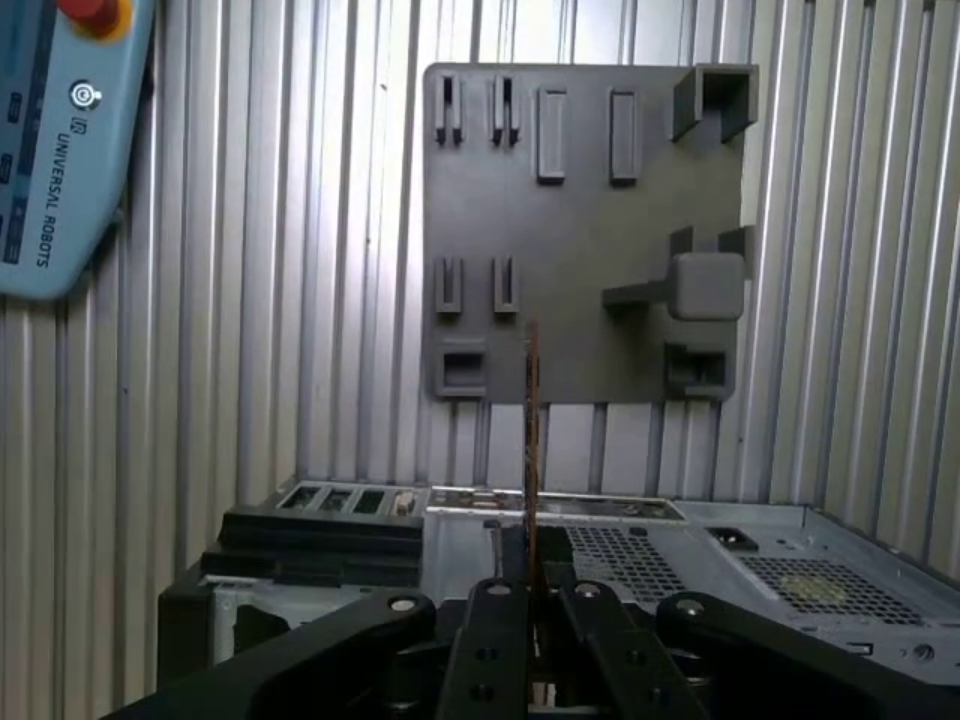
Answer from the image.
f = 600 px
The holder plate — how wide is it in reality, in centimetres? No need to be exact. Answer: 20 centimetres.
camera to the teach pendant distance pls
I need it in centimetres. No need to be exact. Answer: 34 centimetres.
